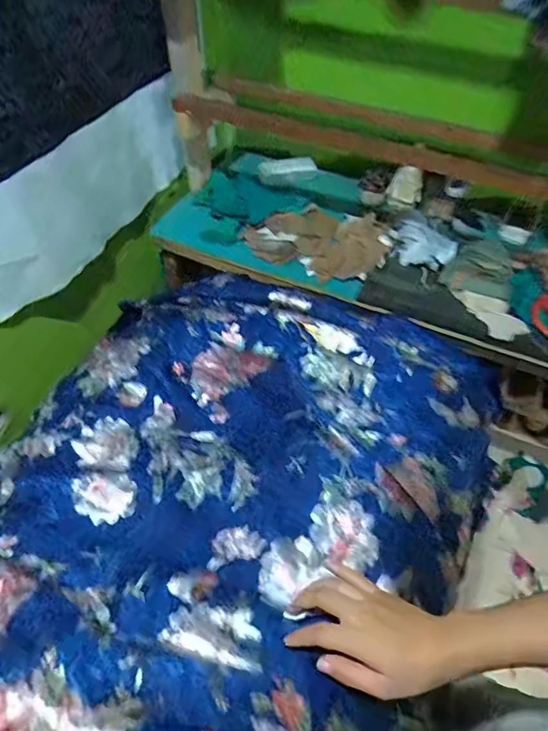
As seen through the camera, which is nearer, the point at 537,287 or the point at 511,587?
the point at 537,287

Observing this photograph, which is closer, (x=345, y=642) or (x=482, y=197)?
(x=345, y=642)

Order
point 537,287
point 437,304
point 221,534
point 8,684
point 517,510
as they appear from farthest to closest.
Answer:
point 517,510
point 437,304
point 537,287
point 221,534
point 8,684

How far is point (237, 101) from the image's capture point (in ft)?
3.674

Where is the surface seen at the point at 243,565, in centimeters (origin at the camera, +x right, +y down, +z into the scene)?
(-3.2, 20.9, 47.0)

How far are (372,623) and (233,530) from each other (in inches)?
6.71

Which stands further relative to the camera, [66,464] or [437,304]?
[437,304]

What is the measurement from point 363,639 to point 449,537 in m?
0.168

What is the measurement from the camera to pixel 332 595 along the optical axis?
16.16 inches

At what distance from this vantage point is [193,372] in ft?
2.010

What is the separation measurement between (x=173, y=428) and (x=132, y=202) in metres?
0.651

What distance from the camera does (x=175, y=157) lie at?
1112 mm

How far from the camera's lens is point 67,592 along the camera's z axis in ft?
1.457

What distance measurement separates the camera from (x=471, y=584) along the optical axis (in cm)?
110.7

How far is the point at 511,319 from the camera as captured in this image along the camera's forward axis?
0.865 m

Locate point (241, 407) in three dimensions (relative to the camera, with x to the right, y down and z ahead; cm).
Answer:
(-4.2, 5.3, 57.8)

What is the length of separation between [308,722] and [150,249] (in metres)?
0.957

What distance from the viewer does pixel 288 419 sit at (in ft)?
1.789

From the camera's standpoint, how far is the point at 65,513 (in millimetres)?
518

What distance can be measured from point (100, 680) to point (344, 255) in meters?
0.850

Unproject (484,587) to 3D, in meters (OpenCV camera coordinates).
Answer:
(0.512, 0.541, 1.097)

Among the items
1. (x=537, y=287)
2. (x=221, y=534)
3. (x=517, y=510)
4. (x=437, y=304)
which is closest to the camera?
(x=221, y=534)

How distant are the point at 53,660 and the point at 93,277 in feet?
2.835
